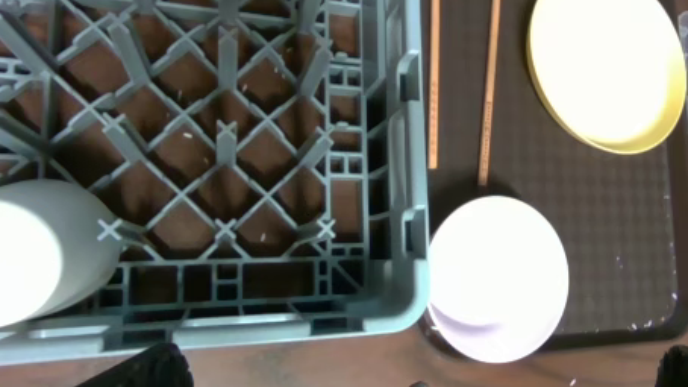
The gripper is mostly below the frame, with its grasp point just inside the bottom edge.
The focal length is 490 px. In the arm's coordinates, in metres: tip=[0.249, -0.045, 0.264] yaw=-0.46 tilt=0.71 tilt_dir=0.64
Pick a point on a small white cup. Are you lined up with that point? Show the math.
Small white cup: pixel (20, 258)
Going straight down, the gripper lands at: (283, 312)
Error right in the image: about -0.118 m
Error up in the image: about 0.025 m
Image right, in the arm's axes = (cos(yaw), sin(yaw)) = (cos(-0.46), sin(-0.46)) = (0.896, -0.444)
Image up, in the arm's axes = (-sin(yaw), cos(yaw)) = (0.444, 0.896)
Move = error right * image right + error up * image up = -0.118 * (0.896, -0.444) + 0.025 * (0.444, 0.896) = (-0.095, 0.075) m
Target = tip + move = (0.249, -0.045) + (-0.095, 0.075) = (0.154, 0.030) m
Distance to move = sqrt((-0.095)^2 + 0.075^2) = 0.121 m
Lined up (within 0.02 m)? 0.121 >= 0.02, so no
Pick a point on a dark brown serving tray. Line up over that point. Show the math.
Dark brown serving tray: pixel (616, 204)
Going straight down, the gripper lands at: (283, 312)
Error right in the image: about 0.309 m
Error up in the image: about 0.093 m
Image right, in the arm's axes = (cos(yaw), sin(yaw)) = (cos(-0.46), sin(-0.46)) = (0.896, -0.444)
Image up, in the arm's axes = (-sin(yaw), cos(yaw)) = (0.444, 0.896)
Move = error right * image right + error up * image up = 0.309 * (0.896, -0.444) + 0.093 * (0.444, 0.896) = (0.318, -0.054) m
Target = tip + move = (0.249, -0.045) + (0.318, -0.054) = (0.567, -0.099) m
Distance to move = sqrt(0.318^2 + (-0.054)^2) = 0.323 m
Lined up before moving (within 0.02 m)? 0.323 >= 0.02, so no
